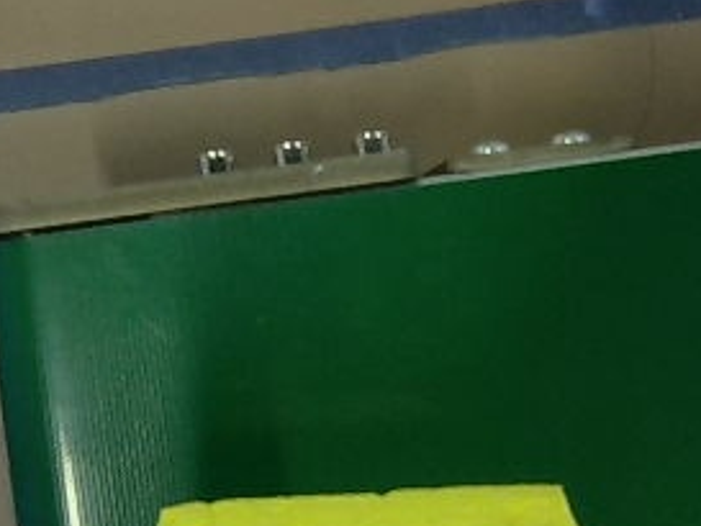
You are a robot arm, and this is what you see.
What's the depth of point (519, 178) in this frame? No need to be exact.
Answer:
Roughly 21 cm.
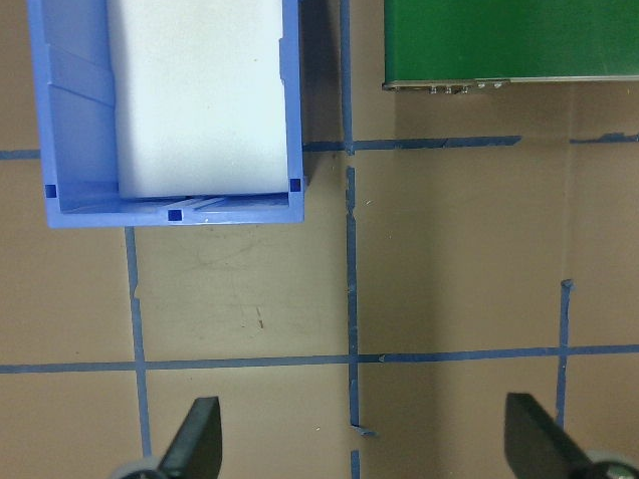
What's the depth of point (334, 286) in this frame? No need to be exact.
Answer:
Roughly 52 cm.
